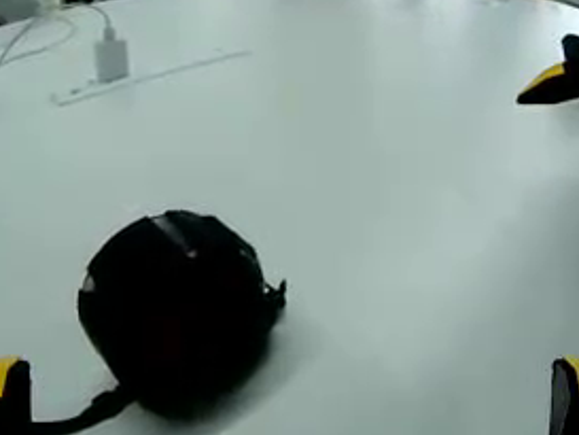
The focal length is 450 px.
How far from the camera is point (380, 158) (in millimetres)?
419

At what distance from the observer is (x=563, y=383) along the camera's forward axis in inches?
3.64

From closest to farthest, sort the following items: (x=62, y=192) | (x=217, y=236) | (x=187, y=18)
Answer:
1. (x=217, y=236)
2. (x=62, y=192)
3. (x=187, y=18)

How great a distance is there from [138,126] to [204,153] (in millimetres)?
98

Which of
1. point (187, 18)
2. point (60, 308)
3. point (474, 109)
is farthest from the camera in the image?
point (187, 18)

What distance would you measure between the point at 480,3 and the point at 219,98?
3.719 feet

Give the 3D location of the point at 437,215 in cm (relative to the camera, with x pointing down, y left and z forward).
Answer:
(0.0, -12.0, 35.0)

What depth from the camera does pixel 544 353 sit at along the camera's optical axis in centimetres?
24.1

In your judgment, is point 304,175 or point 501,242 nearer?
point 501,242

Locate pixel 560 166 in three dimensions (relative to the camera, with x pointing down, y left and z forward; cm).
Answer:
(-4.7, -29.3, 41.9)

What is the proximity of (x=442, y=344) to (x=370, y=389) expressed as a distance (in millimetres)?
55

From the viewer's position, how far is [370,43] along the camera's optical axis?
2.418ft

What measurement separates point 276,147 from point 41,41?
621mm

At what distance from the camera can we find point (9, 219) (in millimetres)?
322

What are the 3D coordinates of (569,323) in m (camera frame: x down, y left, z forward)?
(0.078, -0.188, 0.257)

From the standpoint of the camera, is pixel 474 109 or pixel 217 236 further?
pixel 474 109

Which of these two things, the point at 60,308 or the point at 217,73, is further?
the point at 217,73

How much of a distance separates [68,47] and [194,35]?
232 mm

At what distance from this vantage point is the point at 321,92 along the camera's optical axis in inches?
21.30

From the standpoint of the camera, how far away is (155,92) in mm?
532

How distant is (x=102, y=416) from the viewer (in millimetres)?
200

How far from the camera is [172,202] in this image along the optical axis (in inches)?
13.89

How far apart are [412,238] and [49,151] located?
35.5 cm
